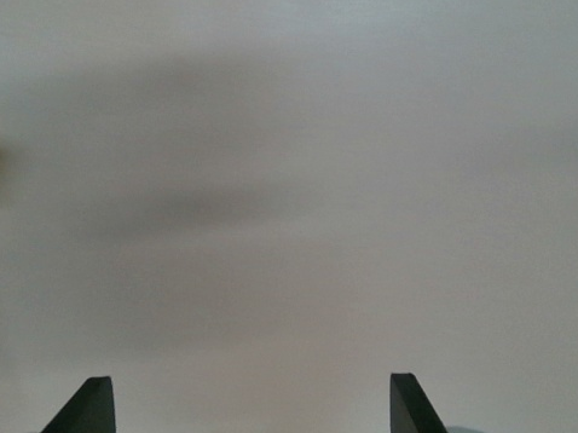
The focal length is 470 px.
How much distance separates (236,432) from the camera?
0.530 metres

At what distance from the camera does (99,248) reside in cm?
44.1

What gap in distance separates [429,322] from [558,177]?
0.612ft

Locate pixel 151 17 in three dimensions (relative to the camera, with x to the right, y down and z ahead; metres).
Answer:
(-0.110, -0.160, 0.371)

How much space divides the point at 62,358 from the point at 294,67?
14.84 inches

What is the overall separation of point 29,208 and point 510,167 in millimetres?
443

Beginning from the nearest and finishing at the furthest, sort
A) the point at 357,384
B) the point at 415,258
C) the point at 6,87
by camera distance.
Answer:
the point at 6,87 → the point at 415,258 → the point at 357,384

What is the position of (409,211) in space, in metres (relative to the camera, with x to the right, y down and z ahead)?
(0.113, -0.005, 0.440)

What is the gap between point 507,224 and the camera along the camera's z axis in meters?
0.449

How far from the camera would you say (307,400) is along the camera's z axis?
517mm

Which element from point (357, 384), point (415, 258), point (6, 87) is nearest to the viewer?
point (6, 87)

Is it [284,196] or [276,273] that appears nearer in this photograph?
[284,196]

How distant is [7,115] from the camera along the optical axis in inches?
15.50

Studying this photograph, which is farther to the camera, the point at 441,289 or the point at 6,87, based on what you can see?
the point at 441,289

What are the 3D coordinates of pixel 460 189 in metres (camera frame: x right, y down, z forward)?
(0.158, -0.025, 0.434)

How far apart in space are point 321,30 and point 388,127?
10.1 cm

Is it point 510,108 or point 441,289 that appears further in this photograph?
point 441,289

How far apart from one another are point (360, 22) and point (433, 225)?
0.196 m

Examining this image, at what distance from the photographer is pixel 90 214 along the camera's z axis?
0.429 m

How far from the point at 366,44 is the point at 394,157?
101mm

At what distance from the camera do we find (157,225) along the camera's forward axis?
17.15 inches

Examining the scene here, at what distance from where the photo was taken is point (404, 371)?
50.8cm

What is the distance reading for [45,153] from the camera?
16.01 inches
